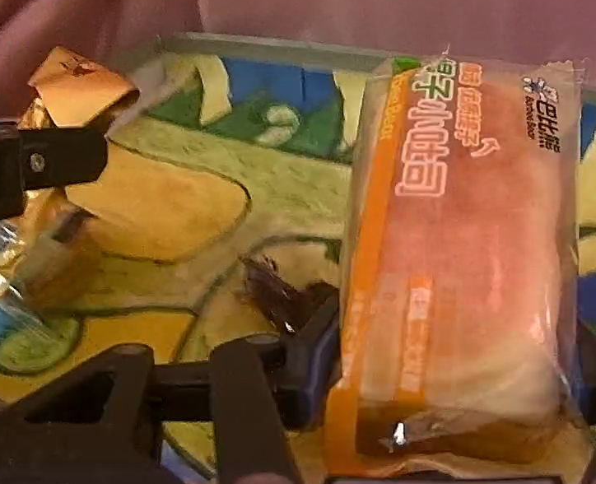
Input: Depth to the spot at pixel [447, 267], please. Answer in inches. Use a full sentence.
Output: From the viewpoint of this photo, the spot at pixel [447, 267] is 4.2 inches away.
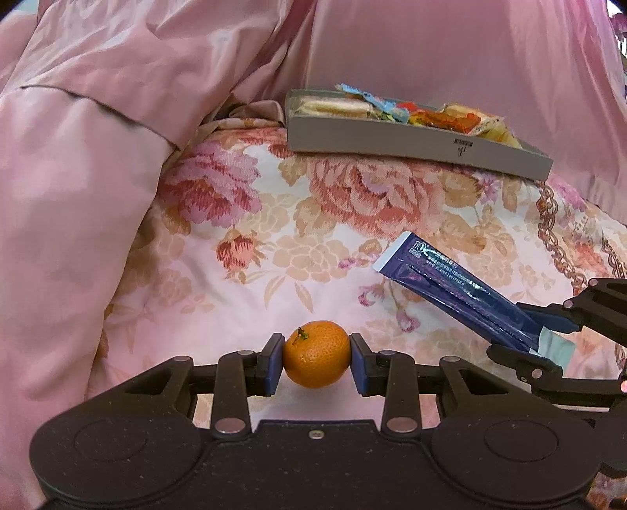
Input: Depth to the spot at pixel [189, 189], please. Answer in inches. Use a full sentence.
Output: From the viewpoint of this photo, the spot at pixel [189, 189] is 10.5 inches away.
